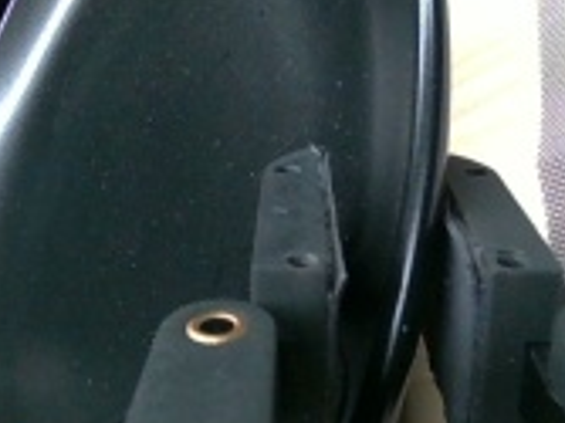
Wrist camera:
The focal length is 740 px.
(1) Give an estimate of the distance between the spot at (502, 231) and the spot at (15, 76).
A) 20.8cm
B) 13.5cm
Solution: A) 20.8cm
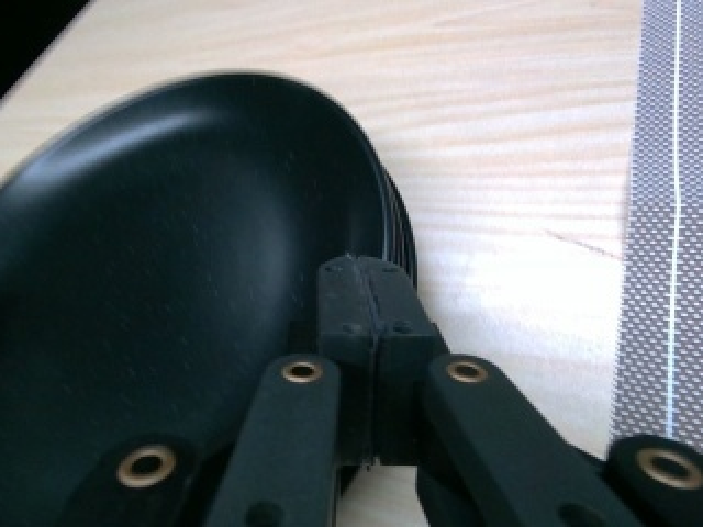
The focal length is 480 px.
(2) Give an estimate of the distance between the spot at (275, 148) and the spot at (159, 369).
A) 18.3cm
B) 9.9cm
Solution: B) 9.9cm
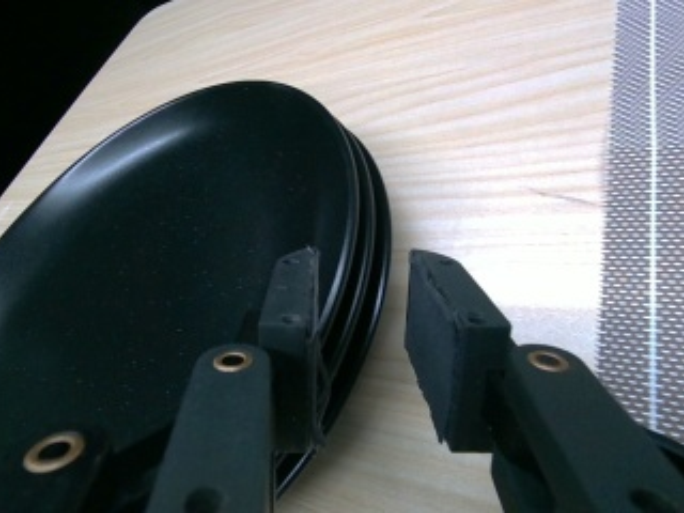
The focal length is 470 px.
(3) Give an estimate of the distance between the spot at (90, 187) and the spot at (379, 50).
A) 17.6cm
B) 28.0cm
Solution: A) 17.6cm
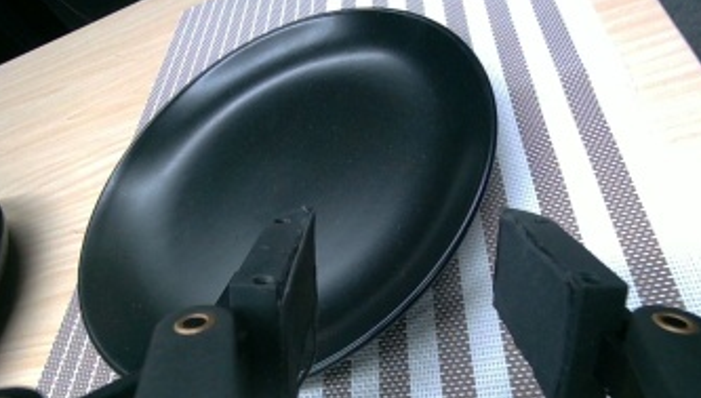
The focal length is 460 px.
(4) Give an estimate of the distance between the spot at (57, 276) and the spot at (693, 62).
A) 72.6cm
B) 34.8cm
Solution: B) 34.8cm
